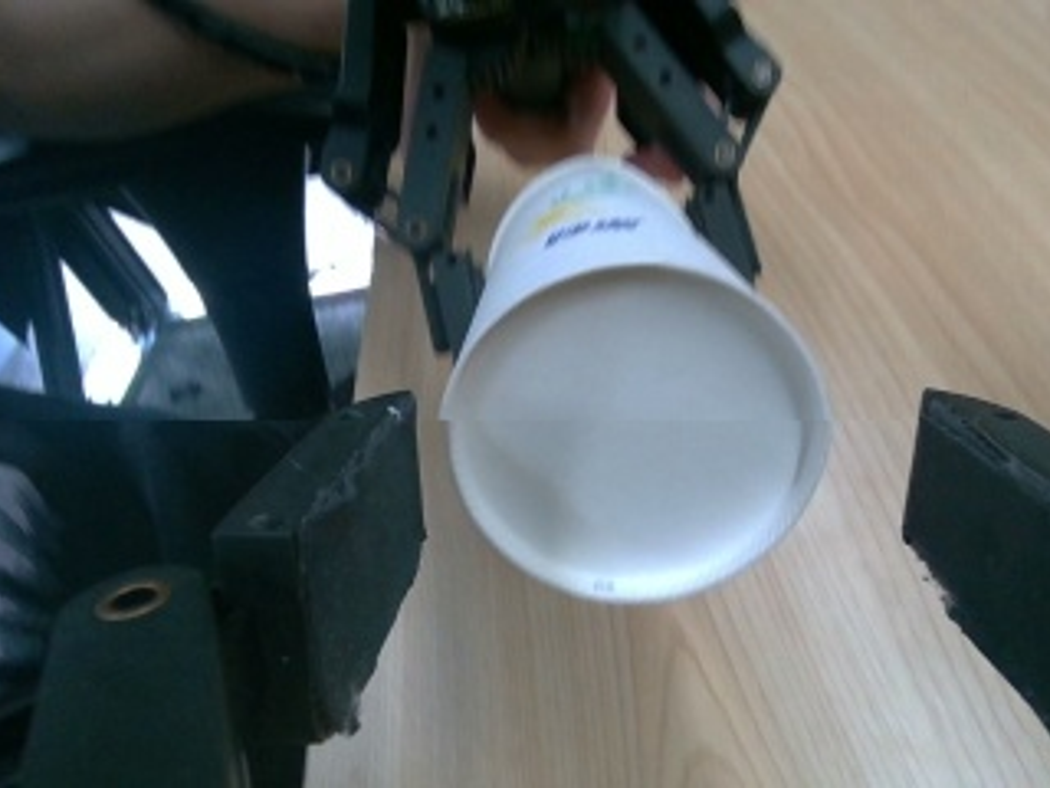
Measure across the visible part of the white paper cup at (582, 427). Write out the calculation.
True size ≈ 5.7 cm
Opposite edges: (479, 523), (742, 280)
Size in pixels = √((742 - 479)² + (523 - 280)²) = 358 px
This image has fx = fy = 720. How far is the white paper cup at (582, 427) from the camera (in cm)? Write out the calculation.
Depth = focal length · true size / size in pixels = 720 · 5.7 / 358 = 11.5 cm
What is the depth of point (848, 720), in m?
0.175
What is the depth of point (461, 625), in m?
0.204
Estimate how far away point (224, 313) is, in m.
0.469
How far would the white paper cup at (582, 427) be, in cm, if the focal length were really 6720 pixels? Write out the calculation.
Depth = focal length · true size / size in pixels = 6720 · 5.7 / 358 = 107.0 cm
